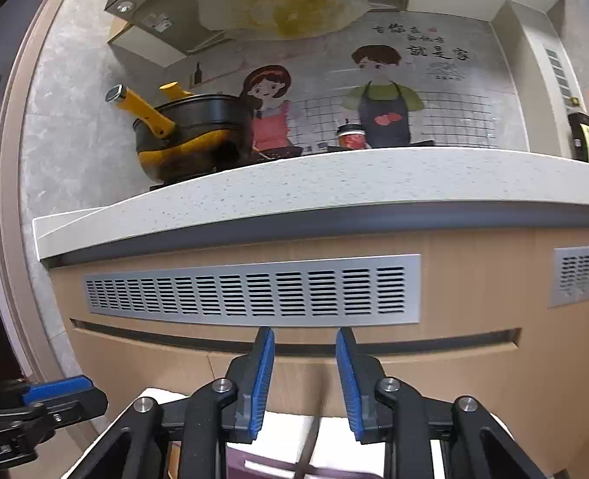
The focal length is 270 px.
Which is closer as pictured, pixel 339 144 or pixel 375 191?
pixel 375 191

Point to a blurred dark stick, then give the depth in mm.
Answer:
[308,447], 261 mm

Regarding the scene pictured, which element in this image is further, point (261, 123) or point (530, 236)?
point (261, 123)

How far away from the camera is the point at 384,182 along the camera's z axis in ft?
0.770

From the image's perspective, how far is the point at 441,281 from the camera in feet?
0.838

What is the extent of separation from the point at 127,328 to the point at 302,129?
0.748 m

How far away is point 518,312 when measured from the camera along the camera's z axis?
23.1 centimetres

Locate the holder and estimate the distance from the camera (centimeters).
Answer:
(263, 469), 14.3 centimeters

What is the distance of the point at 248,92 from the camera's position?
0.846m

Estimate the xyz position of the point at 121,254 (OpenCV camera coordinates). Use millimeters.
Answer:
(-279, 18, 364)

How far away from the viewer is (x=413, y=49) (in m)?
0.677

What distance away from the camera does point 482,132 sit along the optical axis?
2.193ft

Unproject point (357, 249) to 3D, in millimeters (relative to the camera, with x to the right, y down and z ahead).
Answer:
(66, 10, 275)

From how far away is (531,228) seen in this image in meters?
0.217

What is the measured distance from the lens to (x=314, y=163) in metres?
0.248

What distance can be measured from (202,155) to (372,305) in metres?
0.453

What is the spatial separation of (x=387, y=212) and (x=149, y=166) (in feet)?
1.754

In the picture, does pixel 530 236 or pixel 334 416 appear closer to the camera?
pixel 530 236

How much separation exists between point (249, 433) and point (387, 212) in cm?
24.3
